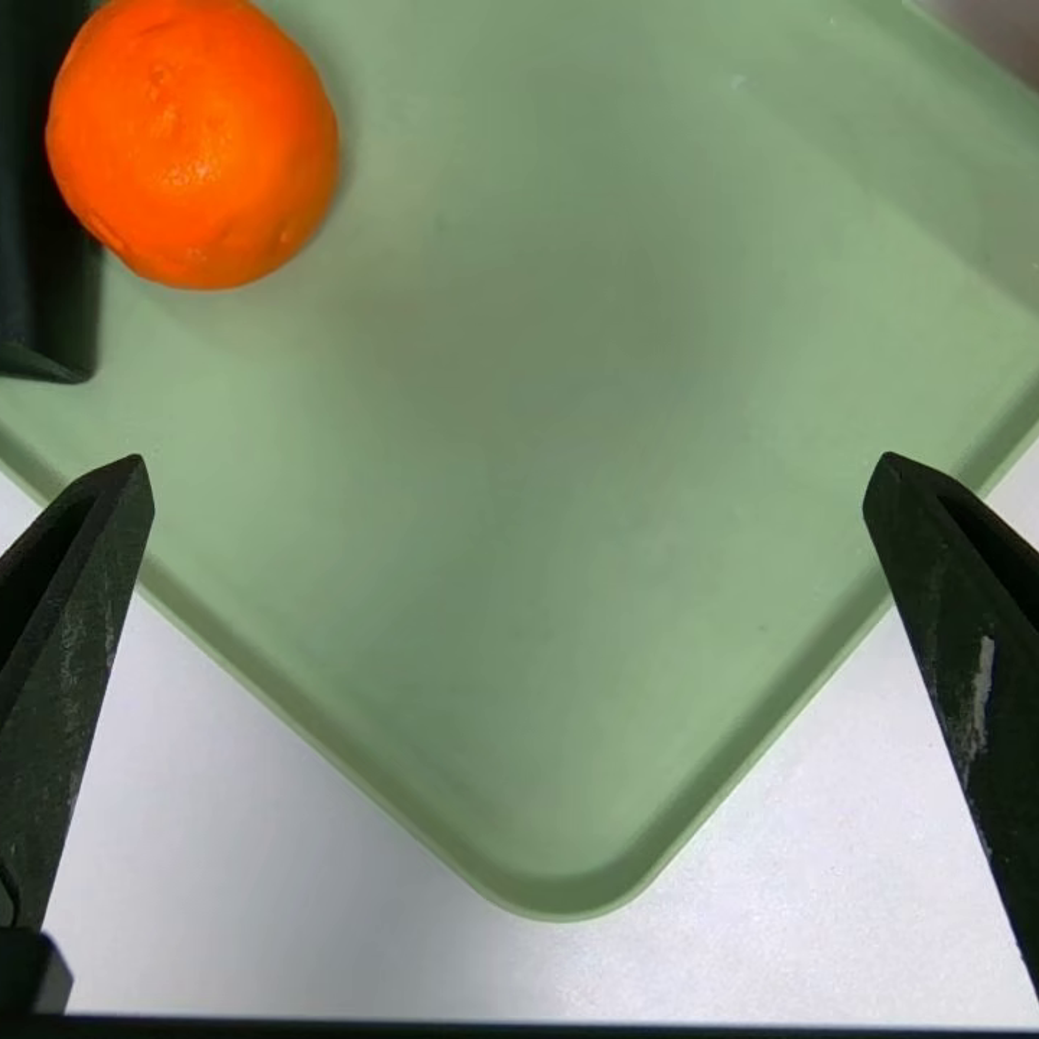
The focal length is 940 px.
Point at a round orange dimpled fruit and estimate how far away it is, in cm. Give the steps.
Position in the image: (189, 127)
Endpoints: (46, 144), (338, 144)
Span in the image = 338 − 46 = 292 px
Physical span ≈ 7.1 cm
Depth = focal length × physical span / span in the image = 940 × 7.1 / 292 = 22.9 cm
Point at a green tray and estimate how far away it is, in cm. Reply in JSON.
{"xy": [728, 250], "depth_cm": 27.1}
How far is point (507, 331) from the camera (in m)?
0.278
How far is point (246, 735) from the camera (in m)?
0.287
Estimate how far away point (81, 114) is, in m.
0.221
